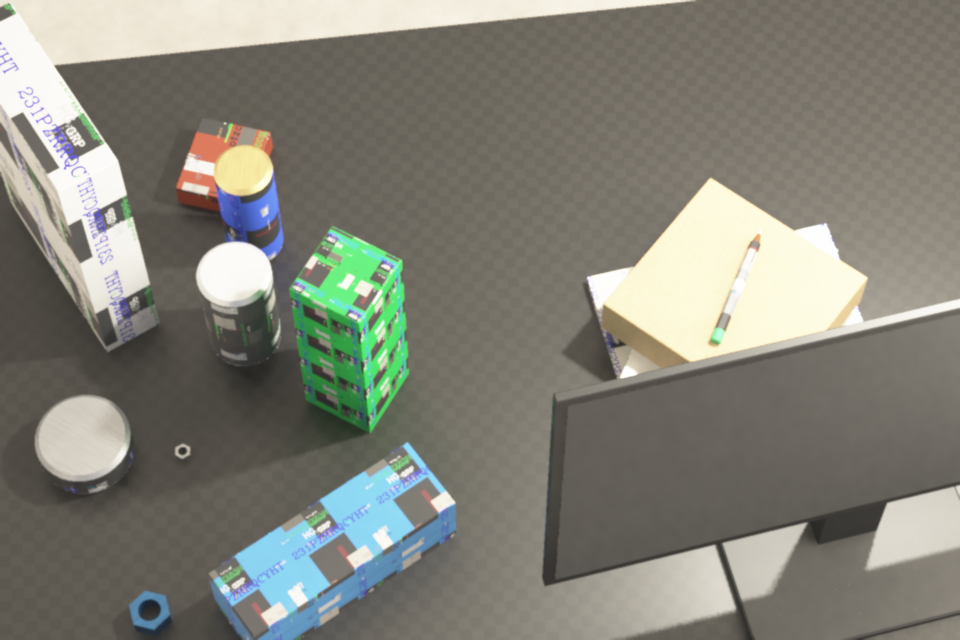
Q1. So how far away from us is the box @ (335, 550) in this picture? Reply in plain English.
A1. I'd estimate 199 cm.

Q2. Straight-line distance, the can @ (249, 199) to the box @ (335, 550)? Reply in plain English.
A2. It comes to 33 cm.

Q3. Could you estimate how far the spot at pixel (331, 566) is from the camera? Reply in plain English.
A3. 198 cm or so.

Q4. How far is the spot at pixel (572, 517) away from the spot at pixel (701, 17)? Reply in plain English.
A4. I'd say 70 cm.

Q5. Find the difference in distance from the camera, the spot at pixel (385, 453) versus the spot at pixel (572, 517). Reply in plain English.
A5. Something like 28 cm.

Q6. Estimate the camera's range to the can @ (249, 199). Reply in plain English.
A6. Maybe 210 cm.

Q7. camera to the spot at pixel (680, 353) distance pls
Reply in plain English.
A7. Depth: 207 cm.

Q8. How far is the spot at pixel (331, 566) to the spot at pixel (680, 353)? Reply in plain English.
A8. ~36 cm

